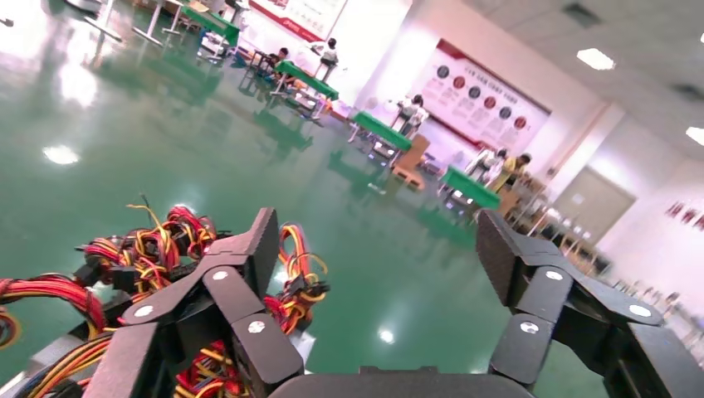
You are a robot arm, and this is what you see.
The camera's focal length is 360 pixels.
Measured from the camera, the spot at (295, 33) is 4.90 m away.
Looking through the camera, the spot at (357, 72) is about 4.96 m away.
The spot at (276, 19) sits 4.87 m from the camera.
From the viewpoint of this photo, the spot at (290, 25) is 4.88 m away.
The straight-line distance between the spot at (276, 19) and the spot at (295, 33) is 0.31 m.
